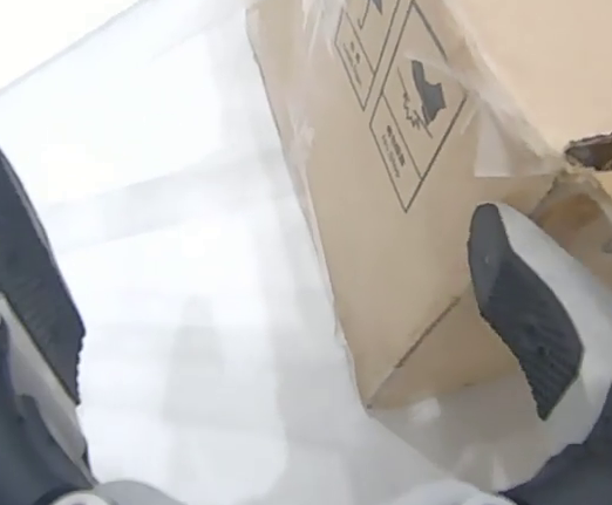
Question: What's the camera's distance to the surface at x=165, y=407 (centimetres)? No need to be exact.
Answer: 23cm

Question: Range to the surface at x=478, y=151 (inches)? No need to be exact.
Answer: 5in

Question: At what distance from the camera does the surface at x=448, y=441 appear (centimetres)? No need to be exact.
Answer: 24cm

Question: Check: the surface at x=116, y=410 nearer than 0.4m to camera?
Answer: yes

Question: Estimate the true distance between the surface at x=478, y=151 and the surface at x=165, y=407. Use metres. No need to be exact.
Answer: 0.17m

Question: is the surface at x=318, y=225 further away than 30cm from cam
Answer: no

